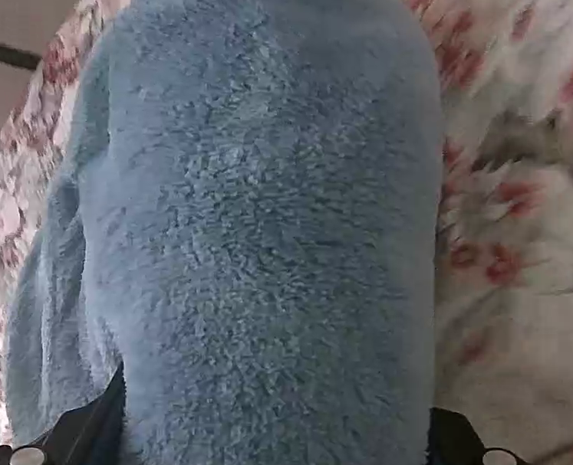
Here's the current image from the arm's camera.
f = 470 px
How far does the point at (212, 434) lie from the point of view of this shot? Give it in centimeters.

8.1 cm

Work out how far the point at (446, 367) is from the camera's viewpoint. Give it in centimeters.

13.7 cm

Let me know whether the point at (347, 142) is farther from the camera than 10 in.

no

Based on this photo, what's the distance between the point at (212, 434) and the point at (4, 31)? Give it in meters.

1.010 m

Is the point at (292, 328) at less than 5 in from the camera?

yes

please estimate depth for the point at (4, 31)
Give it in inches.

30.9 in

